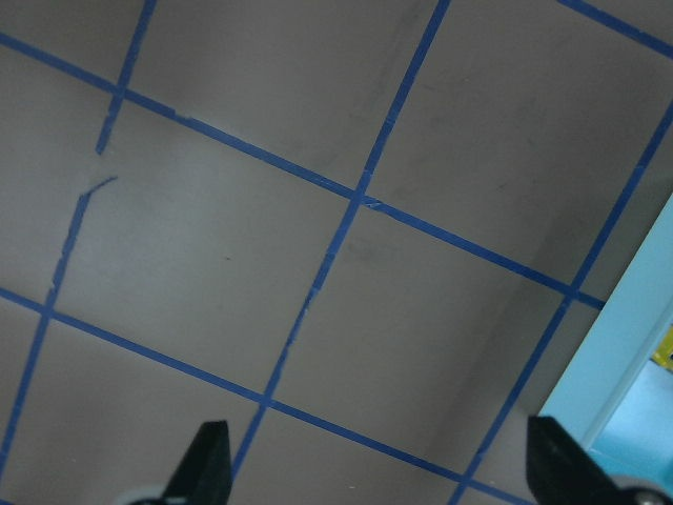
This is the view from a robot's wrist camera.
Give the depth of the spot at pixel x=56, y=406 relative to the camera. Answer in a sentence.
The spot at pixel x=56, y=406 sits 534 mm from the camera.

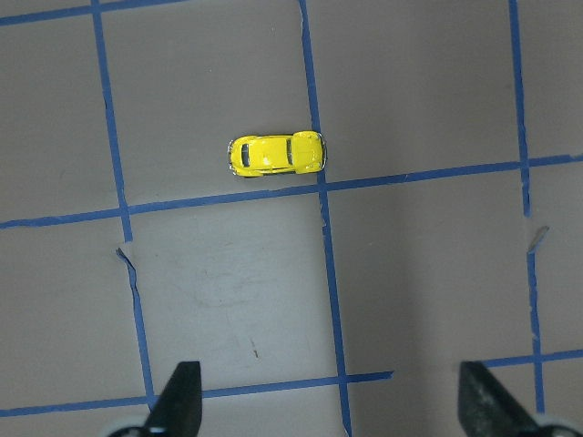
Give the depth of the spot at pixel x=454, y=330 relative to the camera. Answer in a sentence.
The spot at pixel x=454, y=330 sits 518 mm from the camera.

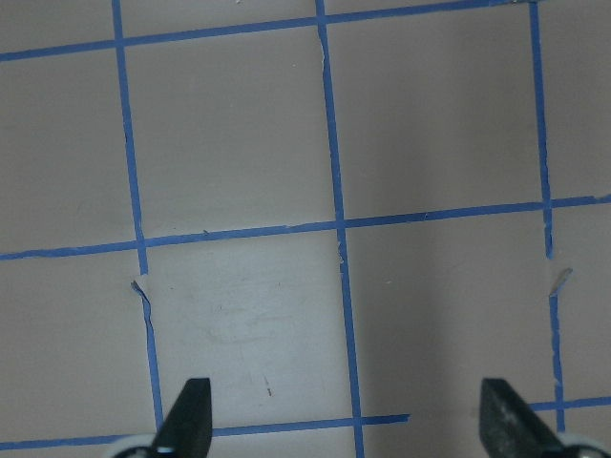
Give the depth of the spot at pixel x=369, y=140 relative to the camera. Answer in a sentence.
The spot at pixel x=369, y=140 sits 517 mm from the camera.

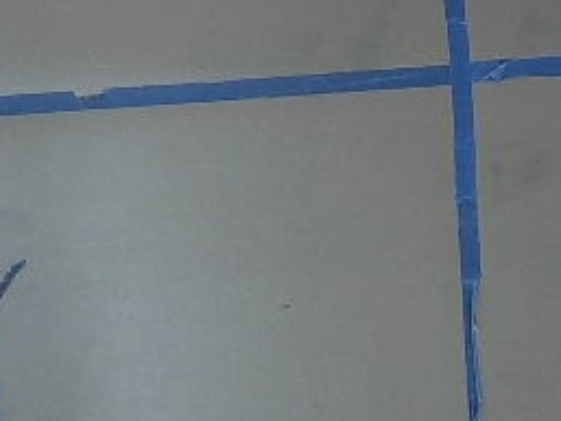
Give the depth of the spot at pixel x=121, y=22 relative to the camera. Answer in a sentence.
The spot at pixel x=121, y=22 sits 502 mm from the camera.

